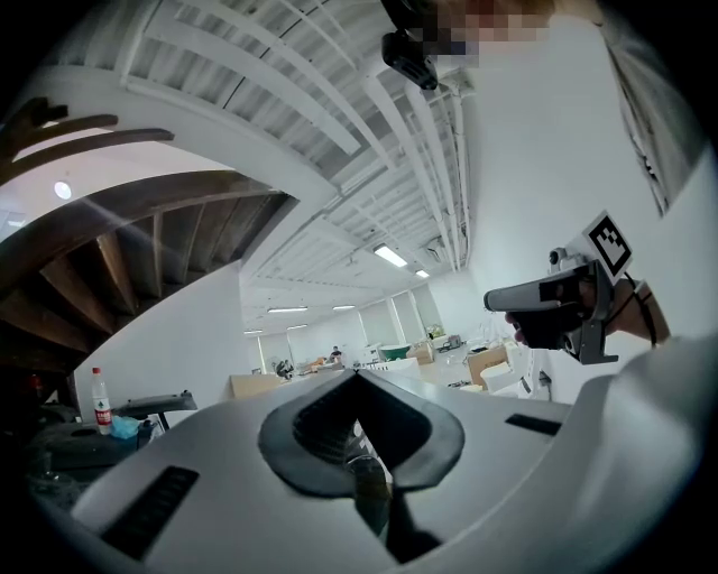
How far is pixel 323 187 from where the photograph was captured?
117.5 cm

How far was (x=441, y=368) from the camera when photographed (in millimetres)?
3906

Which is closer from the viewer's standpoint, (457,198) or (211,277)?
(211,277)

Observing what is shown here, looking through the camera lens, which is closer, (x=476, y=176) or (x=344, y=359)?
(x=476, y=176)

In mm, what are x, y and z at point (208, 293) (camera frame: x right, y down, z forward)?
(-1586, 45, 1469)

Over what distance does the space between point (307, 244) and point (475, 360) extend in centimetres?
316.9

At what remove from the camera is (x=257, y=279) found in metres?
2.659

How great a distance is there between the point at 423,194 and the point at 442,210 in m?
0.333

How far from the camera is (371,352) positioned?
5.991 m

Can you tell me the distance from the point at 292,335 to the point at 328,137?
6865mm

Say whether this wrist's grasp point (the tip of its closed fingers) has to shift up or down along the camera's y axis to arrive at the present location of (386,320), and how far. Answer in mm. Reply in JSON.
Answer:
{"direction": "down", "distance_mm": 1063}

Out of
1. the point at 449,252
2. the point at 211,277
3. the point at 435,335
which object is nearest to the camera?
the point at 211,277

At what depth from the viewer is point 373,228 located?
2410mm

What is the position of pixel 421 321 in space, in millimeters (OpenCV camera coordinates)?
(2200, 1109, 5544)

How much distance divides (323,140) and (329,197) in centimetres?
45.3

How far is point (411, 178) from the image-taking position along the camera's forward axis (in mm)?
1606

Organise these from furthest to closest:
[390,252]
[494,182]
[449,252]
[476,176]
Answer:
1. [449,252]
2. [390,252]
3. [476,176]
4. [494,182]

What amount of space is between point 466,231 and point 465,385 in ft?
8.751

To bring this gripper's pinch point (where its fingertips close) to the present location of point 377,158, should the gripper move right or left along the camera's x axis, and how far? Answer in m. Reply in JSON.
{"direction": "right", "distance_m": 0.147}

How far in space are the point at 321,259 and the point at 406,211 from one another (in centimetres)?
157.9

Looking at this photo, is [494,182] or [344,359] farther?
[344,359]

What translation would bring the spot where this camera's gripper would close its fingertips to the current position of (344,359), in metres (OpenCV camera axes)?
(-0.459, 2.603, 5.986)

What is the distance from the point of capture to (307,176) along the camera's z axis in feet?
3.395

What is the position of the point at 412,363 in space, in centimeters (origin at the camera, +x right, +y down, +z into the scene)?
(125.1, 170.0, 355.7)

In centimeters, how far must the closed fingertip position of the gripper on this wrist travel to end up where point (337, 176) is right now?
140.8

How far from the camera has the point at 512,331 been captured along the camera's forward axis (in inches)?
92.18

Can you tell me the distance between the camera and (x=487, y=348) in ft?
7.779
